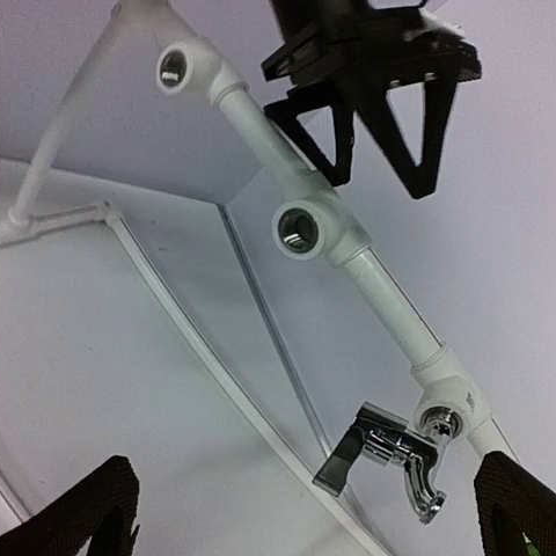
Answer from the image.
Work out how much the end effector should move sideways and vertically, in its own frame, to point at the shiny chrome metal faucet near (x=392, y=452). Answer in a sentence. Move 1.6 in to the right and 3.1 in down.
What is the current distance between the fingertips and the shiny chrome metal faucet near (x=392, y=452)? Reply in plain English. Distance from the fingertips to the shiny chrome metal faucet near (x=392, y=452): 4.5 in.
